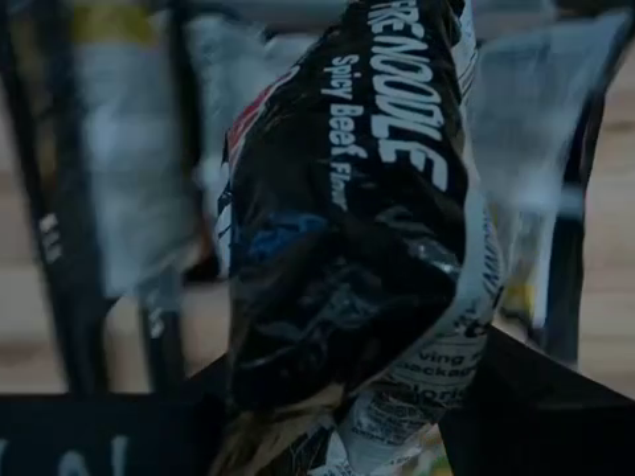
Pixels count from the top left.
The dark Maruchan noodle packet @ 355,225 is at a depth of 6.7 centimetres.
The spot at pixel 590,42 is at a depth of 19.6 centimetres.
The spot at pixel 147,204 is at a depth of 17.0 centimetres.
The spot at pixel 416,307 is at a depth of 6.4 centimetres.
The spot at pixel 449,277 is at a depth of 6.4 centimetres.
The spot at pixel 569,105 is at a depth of 20.7 centimetres.
